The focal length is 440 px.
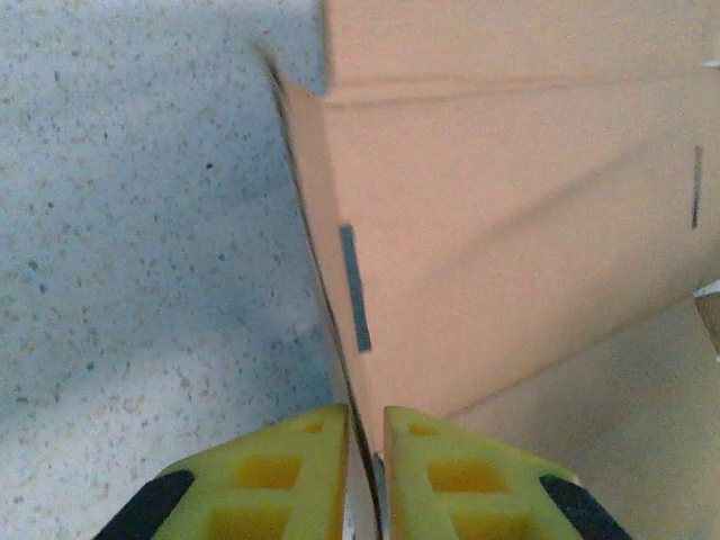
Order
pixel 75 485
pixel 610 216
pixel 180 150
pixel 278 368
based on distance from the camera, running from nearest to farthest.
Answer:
pixel 75 485 < pixel 278 368 < pixel 180 150 < pixel 610 216

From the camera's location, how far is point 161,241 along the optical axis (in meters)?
0.21

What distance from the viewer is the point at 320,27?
0.978 ft

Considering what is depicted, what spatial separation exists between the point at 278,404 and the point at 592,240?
0.20 m

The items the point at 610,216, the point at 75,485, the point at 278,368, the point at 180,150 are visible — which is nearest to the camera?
the point at 75,485

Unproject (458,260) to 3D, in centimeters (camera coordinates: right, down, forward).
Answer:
(4.9, -0.4, 21.7)

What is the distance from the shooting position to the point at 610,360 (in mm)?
274

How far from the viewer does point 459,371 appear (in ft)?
0.73

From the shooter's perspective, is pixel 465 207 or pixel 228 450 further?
pixel 465 207

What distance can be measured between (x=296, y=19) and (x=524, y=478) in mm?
311

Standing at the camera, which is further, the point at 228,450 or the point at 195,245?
the point at 195,245

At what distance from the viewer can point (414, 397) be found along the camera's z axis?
21.2 centimetres

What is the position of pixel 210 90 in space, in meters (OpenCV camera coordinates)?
(-0.086, -0.103, 0.252)

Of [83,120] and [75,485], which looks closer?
[75,485]

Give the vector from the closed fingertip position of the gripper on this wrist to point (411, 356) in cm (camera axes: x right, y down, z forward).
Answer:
(2.3, 0.7, 11.6)

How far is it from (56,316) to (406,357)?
0.16 meters

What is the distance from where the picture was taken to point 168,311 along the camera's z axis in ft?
0.67

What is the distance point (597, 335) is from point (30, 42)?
36.0 centimetres

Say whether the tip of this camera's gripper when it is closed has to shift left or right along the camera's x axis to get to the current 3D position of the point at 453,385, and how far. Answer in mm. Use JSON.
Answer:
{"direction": "right", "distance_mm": 46}

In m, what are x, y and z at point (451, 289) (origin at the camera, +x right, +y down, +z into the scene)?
(0.045, 0.010, 0.217)

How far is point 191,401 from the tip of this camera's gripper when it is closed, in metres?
0.13

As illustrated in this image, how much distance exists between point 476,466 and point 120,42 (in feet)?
0.92

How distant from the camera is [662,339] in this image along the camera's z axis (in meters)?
0.30

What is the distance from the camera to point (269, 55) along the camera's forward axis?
26.8 centimetres

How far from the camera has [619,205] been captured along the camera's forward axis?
10.60 inches

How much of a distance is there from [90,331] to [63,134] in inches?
4.00

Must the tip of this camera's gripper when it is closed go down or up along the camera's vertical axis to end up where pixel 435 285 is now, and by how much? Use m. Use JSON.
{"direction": "up", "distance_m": 0.027}
